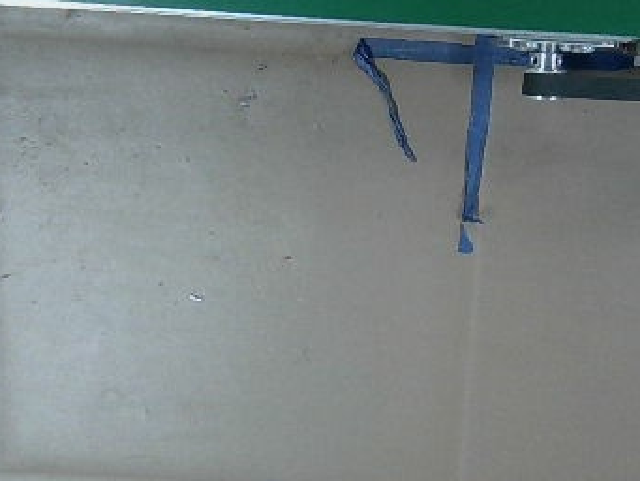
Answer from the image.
- Depth reading at the point at (507, 79)? A rough figure will do.
- About 433 millimetres.
- How far does the point at (333, 211) lie from the point of view of this shot? A rough figure will do.
- About 453 millimetres.
- Where along the depth axis is the point at (458, 478), counting from the camera? A rough figure will do.
- About 473 millimetres.
- Depth estimate for the point at (173, 384), please. A rough figure will do.
- About 478 millimetres.
